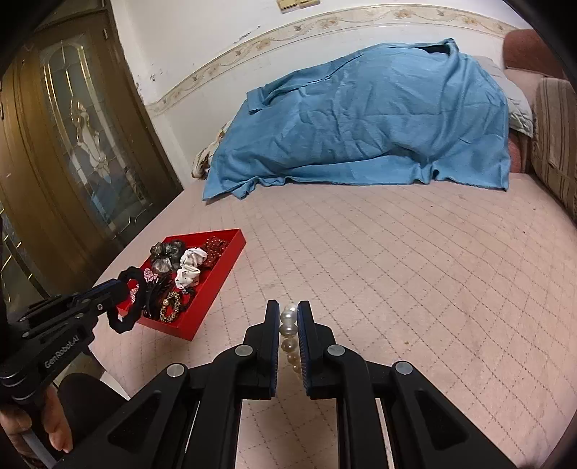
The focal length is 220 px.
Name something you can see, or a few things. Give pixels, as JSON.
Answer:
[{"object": "ring", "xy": [139, 296]}, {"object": "cream pearl bracelet", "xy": [289, 325]}]

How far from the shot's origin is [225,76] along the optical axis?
0.800m

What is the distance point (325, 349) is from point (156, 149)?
145.1 centimetres

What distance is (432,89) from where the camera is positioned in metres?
0.340

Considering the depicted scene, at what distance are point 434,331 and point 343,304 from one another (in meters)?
0.125

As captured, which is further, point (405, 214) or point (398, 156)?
point (398, 156)

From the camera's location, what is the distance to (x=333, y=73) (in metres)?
0.576

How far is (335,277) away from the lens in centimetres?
31.7

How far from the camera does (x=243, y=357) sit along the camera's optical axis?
0.226 feet

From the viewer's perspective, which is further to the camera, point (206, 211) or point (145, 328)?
point (206, 211)

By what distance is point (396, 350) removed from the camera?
20.1 centimetres

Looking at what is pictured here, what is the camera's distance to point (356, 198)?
465mm

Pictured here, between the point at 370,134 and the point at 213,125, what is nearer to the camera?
the point at 370,134

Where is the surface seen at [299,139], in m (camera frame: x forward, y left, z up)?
(0.569, -0.042, 0.307)

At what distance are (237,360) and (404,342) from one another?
214 millimetres

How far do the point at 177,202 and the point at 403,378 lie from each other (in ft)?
3.159

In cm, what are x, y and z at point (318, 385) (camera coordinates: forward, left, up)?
(6.0, -1.1, -4.4)

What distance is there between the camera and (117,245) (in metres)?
0.938
